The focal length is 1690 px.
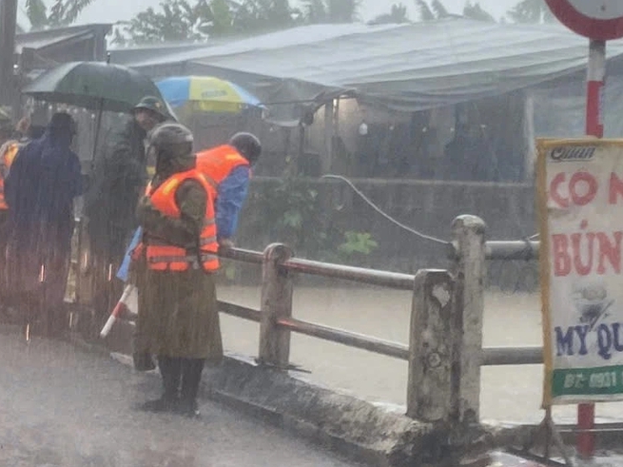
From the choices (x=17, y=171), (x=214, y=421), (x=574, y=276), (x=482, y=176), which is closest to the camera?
(x=574, y=276)

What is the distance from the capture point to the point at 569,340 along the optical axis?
8.03m

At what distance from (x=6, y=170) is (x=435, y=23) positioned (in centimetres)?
1381

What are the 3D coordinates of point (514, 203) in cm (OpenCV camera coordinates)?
(260, -40, 2220)

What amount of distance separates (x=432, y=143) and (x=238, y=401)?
14.2 metres

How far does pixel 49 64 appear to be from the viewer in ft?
99.9

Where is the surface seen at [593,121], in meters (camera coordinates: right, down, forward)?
(1.36, -0.55, 8.37)

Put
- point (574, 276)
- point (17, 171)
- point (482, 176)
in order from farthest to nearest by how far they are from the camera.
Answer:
1. point (482, 176)
2. point (17, 171)
3. point (574, 276)

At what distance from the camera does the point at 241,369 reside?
35.5 feet

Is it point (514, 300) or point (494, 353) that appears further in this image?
point (514, 300)

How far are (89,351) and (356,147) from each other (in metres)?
11.8

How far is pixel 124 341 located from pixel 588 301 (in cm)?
579

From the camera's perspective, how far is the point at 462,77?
21255 millimetres

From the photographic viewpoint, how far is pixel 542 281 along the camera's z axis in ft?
26.1

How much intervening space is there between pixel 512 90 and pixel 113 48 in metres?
13.0

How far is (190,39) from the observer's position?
40740mm

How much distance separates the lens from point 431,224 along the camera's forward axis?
22215 mm

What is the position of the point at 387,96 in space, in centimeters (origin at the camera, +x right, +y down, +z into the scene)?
(93, -170, 2111)

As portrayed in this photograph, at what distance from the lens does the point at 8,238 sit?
47.3 ft

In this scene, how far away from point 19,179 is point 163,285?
177 inches

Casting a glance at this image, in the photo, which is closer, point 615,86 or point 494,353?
point 494,353

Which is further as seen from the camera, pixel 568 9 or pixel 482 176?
pixel 482 176

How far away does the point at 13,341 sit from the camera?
1371cm
